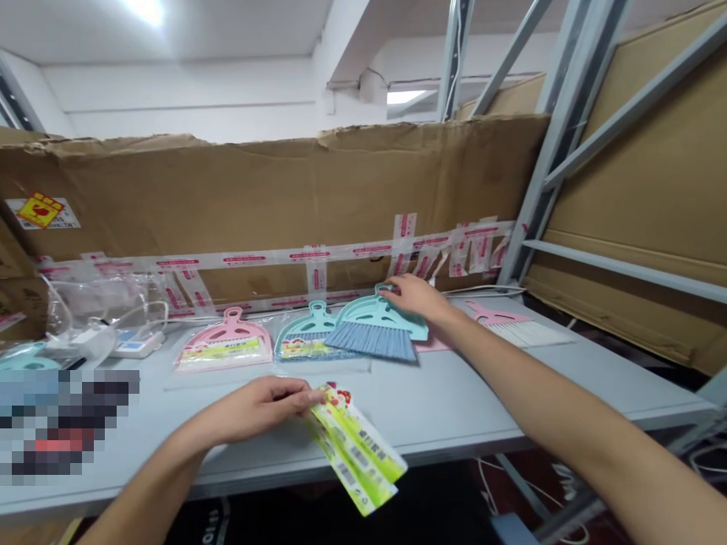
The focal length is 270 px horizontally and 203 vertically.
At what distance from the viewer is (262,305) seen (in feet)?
2.021

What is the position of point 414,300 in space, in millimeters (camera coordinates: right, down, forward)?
(87, 67, 506)

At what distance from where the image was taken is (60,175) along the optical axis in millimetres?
350

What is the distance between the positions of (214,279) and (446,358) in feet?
1.594

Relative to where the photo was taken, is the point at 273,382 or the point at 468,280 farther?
the point at 468,280

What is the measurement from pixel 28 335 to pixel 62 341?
175 millimetres

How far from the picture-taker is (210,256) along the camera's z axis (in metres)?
0.493

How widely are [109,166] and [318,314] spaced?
0.508 meters

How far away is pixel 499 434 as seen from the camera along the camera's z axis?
35.2 centimetres

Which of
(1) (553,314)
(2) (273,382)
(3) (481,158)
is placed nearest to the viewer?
(2) (273,382)

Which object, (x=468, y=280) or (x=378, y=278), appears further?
(x=468, y=280)

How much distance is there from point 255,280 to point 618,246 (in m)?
0.684

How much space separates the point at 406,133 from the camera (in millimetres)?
471

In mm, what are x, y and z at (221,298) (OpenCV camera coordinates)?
(-328, 81, 574)

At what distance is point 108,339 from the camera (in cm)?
40.6

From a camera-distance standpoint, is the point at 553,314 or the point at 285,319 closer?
the point at 285,319

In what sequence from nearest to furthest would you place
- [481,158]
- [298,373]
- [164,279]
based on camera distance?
[298,373] → [164,279] → [481,158]

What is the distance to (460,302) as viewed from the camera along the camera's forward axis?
0.685m

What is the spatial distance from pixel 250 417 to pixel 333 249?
396mm

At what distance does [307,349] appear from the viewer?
18.81 inches

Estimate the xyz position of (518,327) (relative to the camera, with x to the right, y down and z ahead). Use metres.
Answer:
(0.294, 0.141, 0.589)

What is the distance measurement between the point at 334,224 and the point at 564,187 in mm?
465

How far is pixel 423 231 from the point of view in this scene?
23.63 inches
